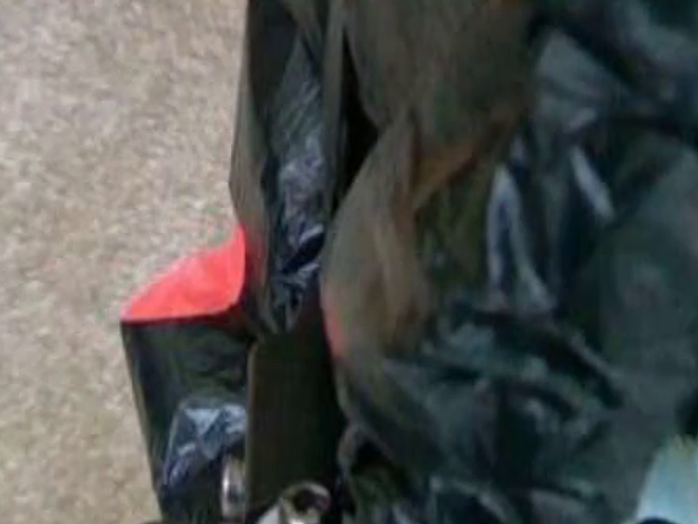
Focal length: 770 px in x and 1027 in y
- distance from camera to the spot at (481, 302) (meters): 0.066
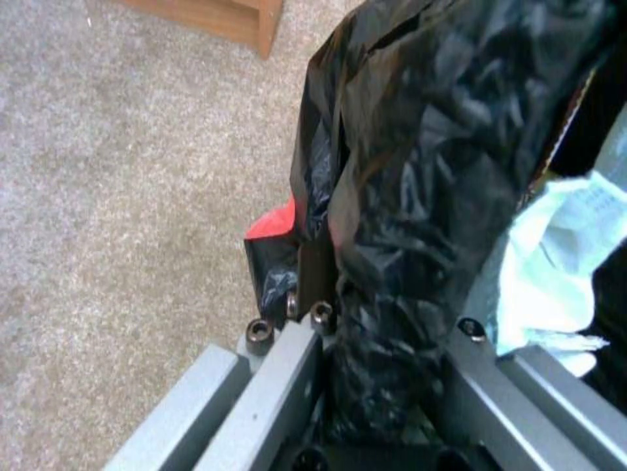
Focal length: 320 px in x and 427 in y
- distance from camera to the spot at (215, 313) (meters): 0.340
